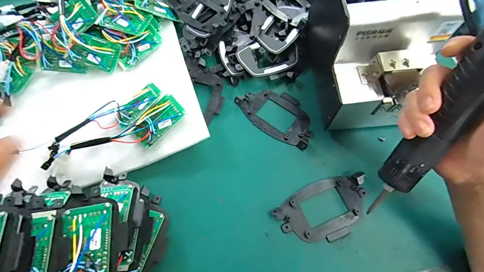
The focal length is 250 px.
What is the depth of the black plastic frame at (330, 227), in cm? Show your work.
Edge pixels: (270, 215), (365, 191)
Physical size ≈ 12.3 cm
Size in pixels = √((365 - 270)² + (215 - 191)²) = 98 px
Depth = focal length · physical size / size in pixels = 250 · 12.3 / 98 = 31.4 cm
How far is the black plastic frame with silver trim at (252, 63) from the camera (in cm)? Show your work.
Edge pixels: (236, 59), (297, 59)
Physical size ≈ 9.6 cm
Size in pixels = 297 - 236 = 61 px
Depth = focal length · physical size / size in pixels = 250 · 9.6 / 61 = 39.3 cm
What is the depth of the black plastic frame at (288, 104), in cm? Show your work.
Edge pixels: (235, 97), (308, 140)
Physical size ≈ 12.8 cm
Size in pixels = √((308 - 235)² + (140 - 97)²) = 85 px
Depth = focal length · physical size / size in pixels = 250 · 12.8 / 85 = 37.6 cm
